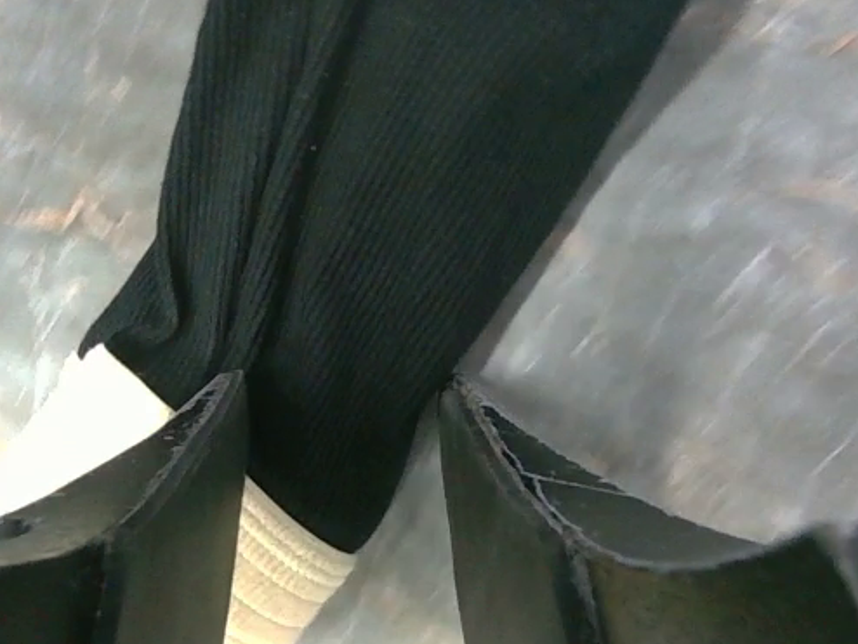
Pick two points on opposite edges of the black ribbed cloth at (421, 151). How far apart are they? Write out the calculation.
Physical size ≈ 8.3 cm
Opposite edges: (201, 25), (552, 227)
Size in the image = sqrt((552 - 201)^2 + (227 - 25)^2) = 405 px
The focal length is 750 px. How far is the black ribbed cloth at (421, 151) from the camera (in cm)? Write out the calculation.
Depth = focal length * physical size / size in the image = 750 * 8.3 / 405 = 15.4 cm
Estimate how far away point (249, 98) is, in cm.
15.5
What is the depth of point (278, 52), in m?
0.15
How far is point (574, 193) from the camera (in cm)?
14.7
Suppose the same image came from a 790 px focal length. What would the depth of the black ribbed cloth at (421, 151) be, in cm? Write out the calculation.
Depth = focal length * physical size / size in the image = 790 * 8.3 / 405 = 16.2 cm
